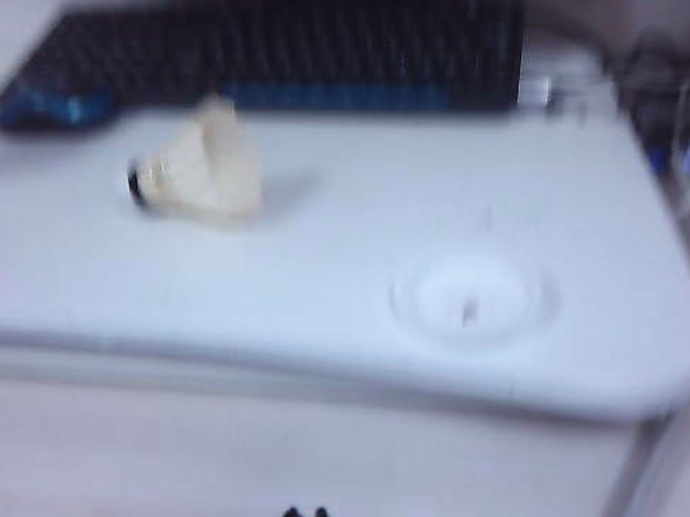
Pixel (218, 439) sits 322 millimetres from the camera.
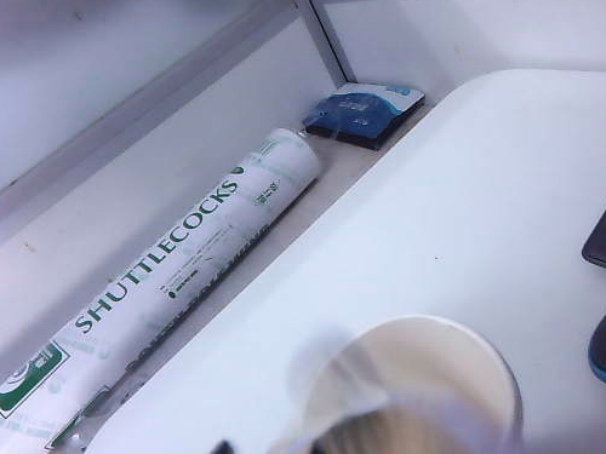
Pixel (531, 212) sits 338 millimetres from the camera.
